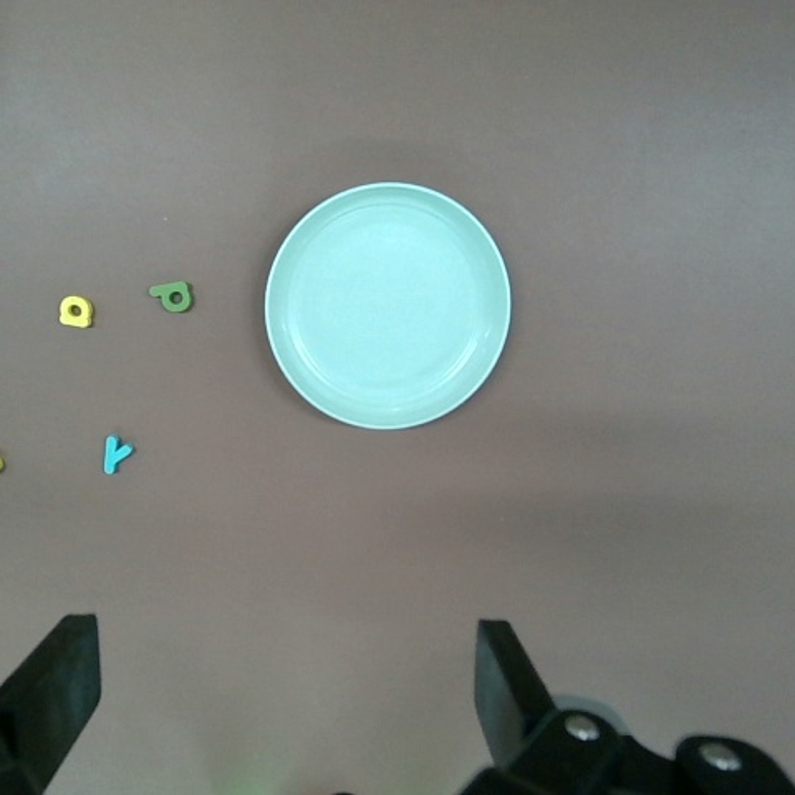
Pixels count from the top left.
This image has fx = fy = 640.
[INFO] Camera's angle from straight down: 13 degrees
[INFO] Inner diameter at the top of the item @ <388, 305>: 18.8 centimetres
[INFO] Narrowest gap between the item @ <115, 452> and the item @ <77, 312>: 9.8 centimetres
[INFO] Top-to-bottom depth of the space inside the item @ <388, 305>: 1.9 centimetres
